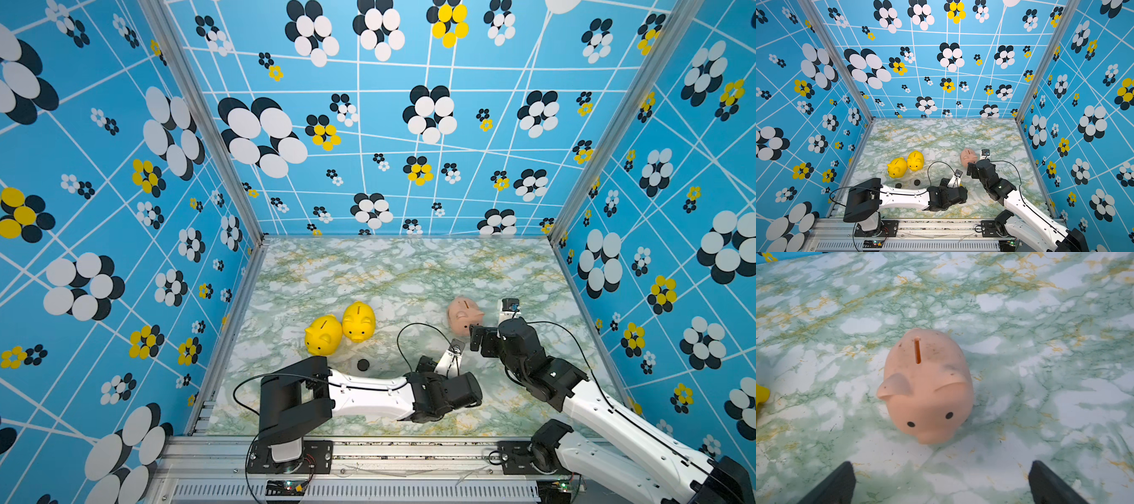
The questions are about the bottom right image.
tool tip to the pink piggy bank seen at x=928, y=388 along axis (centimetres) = 7.4
